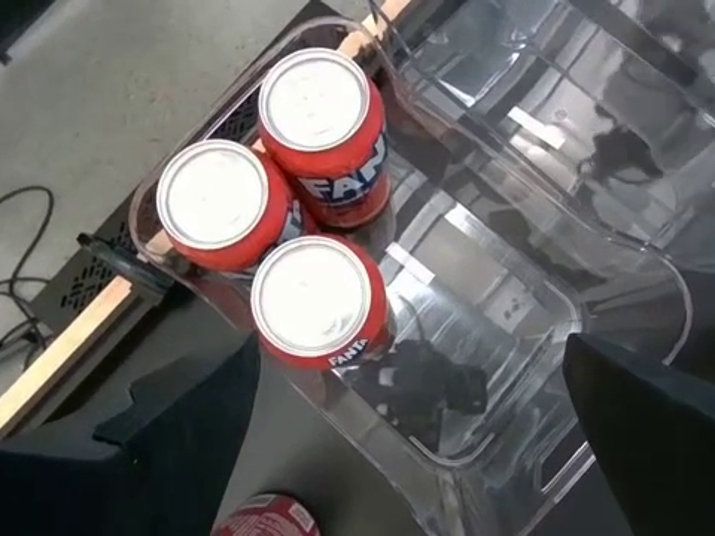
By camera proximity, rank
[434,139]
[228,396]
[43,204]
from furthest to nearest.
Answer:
1. [43,204]
2. [434,139]
3. [228,396]

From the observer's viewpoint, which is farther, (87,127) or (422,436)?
(87,127)

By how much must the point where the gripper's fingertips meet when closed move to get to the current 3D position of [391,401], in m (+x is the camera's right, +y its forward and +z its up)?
(0.011, 0.223, -0.072)

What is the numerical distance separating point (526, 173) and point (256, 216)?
0.700ft

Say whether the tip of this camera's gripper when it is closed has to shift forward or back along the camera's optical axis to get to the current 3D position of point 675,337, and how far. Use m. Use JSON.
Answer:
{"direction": "forward", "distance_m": 0.110}

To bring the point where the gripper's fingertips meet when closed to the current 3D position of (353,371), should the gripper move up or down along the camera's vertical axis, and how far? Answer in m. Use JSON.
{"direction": "down", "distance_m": 0.052}

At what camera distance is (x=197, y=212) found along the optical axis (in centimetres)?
23.2

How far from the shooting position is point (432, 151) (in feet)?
1.18

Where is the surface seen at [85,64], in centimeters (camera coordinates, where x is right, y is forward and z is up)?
(-78.4, 140.6, 58.7)

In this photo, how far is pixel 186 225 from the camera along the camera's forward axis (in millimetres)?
232

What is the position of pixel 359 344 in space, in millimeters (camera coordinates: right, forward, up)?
(1, 223, -35)

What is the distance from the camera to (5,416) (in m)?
0.34

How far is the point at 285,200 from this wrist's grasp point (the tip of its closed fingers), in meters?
0.15

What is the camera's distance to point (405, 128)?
365 mm

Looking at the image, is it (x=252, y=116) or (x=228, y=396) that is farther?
(x=252, y=116)

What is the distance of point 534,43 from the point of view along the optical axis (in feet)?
1.20

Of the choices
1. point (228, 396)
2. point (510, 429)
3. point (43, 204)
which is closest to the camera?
point (228, 396)

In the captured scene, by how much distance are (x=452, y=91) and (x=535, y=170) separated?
0.287 ft

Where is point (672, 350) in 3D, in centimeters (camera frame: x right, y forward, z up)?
(14.5, 21.6, -3.8)

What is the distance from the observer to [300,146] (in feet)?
0.76

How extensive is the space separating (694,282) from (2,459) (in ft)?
1.27

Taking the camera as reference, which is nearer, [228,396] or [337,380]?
[228,396]

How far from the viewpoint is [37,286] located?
1.30 m

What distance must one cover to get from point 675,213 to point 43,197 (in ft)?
4.92

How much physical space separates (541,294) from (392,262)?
0.11 m

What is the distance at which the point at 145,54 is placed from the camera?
138.6cm

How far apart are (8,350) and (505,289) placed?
1351 millimetres
